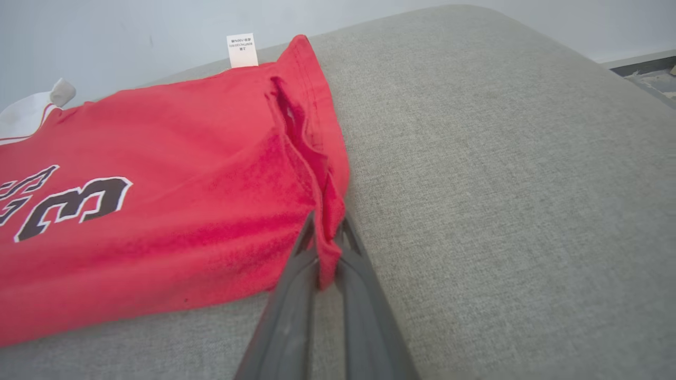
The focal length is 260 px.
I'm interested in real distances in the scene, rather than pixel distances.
line length the spot at pixel (562, 215) to the spot at pixel (193, 143): 214 mm
the spot at pixel (193, 143) camera range: 170 mm
depth of the spot at pixel (437, 56): 227 mm
relative depth the spot at pixel (232, 125) wrt the spot at pixel (468, 286): 68 mm
Euclidean the spot at pixel (239, 114)–the spot at pixel (468, 286): 177 mm
the spot at pixel (239, 114) range from camera: 187 mm
camera-to-spot at pixel (562, 215) distance: 122 mm
